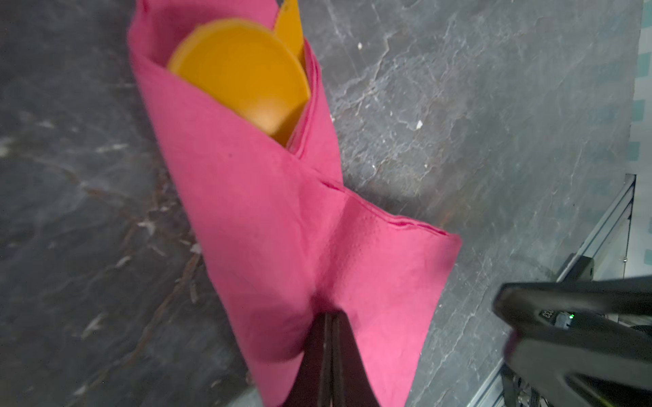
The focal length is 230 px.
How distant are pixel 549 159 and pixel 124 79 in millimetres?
286

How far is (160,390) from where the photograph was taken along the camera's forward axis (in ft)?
0.249

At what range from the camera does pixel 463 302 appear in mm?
162

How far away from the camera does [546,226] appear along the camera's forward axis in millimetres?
219

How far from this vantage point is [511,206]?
0.585ft

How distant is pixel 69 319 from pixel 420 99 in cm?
15.1

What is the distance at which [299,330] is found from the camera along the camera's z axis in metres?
0.079

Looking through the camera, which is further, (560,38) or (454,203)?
(560,38)

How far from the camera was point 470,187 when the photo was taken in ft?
0.485

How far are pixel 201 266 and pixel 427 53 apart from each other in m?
0.133

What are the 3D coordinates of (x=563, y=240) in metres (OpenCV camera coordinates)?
(0.253, 0.045, 0.247)

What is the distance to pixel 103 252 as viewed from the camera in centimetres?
6.4

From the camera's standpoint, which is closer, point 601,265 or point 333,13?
point 333,13

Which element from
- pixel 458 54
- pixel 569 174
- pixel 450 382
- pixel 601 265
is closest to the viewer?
pixel 458 54

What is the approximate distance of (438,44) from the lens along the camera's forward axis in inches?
4.61

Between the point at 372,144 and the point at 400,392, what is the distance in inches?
4.82

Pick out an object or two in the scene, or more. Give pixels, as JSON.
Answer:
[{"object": "round spoon bowl", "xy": [239, 71]}]

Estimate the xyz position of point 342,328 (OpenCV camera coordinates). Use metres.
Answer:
(0.004, 0.044, 0.080)
